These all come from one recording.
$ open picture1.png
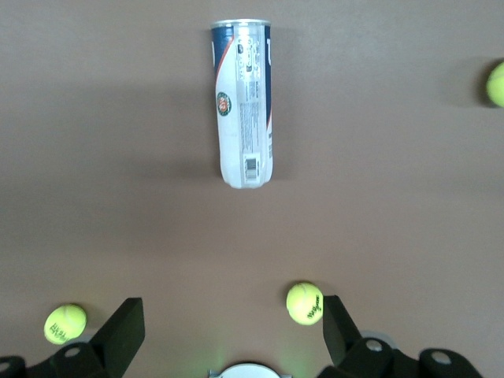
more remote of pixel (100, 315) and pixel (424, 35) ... pixel (100, 315)
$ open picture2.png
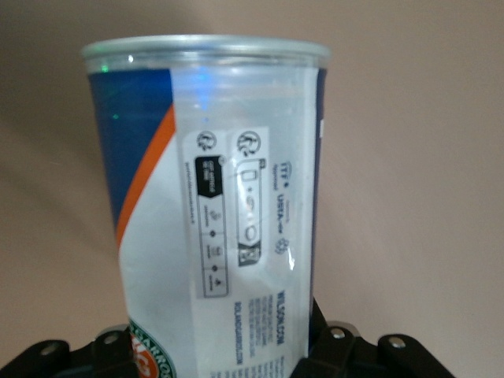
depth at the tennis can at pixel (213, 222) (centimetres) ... 8.4
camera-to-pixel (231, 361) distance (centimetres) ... 9.4
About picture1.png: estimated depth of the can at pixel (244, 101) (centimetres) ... 37.6
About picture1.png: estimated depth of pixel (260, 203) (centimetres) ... 50.2
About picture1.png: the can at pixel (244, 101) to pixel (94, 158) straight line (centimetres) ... 27.0
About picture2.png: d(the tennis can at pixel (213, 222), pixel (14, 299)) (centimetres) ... 29.2
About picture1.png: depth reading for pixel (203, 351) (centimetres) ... 64.7
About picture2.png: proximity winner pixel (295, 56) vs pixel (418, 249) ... pixel (295, 56)
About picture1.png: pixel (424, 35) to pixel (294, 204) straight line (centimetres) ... 29.5
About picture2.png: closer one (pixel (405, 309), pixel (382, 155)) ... pixel (382, 155)
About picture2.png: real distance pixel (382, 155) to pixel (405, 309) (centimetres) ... 15.6
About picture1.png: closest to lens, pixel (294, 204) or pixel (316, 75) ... pixel (316, 75)
